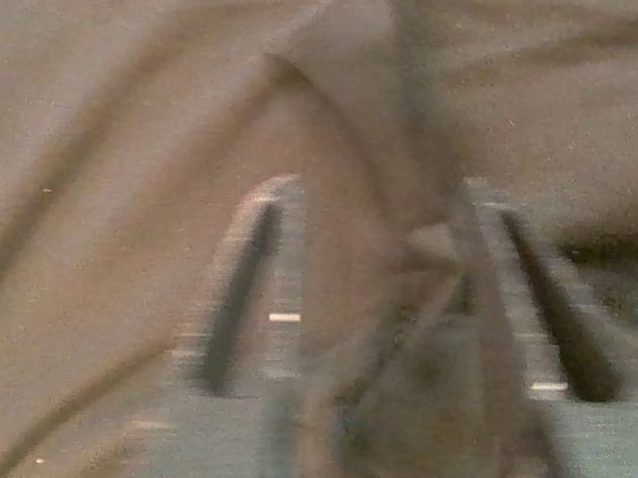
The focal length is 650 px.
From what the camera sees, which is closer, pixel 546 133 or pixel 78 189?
pixel 546 133

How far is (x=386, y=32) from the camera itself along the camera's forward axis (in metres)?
0.166

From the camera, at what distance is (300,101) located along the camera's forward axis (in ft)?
0.625

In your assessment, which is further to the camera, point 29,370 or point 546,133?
point 29,370

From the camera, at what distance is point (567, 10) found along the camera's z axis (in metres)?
0.152

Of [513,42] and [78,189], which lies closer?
[513,42]

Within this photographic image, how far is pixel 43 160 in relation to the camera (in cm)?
22.0

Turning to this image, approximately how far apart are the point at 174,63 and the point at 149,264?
0.066m

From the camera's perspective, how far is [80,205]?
220 mm

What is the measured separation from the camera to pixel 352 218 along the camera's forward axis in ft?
0.616

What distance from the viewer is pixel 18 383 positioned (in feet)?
0.784

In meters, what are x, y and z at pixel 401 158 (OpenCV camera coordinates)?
(0.023, -0.022, 0.174)

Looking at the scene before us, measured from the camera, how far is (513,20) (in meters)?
0.157

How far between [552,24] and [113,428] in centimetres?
19.0

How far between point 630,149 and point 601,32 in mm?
29

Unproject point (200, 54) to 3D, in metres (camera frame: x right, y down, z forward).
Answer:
(-0.037, -0.057, 0.197)

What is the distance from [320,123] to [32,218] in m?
0.110

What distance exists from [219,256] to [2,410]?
4.27 inches

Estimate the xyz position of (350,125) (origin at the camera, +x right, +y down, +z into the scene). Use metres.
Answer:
(0.009, -0.032, 0.180)

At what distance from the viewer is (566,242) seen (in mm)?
159

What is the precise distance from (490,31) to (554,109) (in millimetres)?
26
